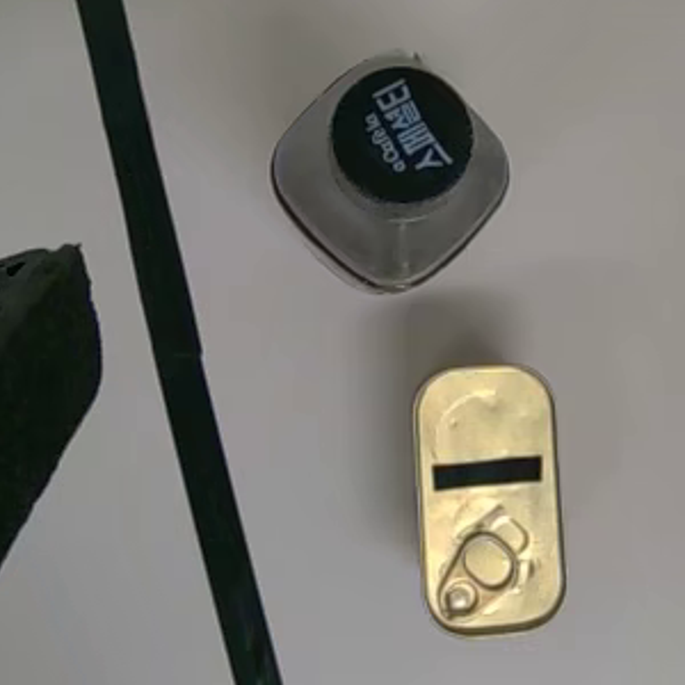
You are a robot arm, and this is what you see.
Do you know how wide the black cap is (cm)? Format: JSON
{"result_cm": 3.7}
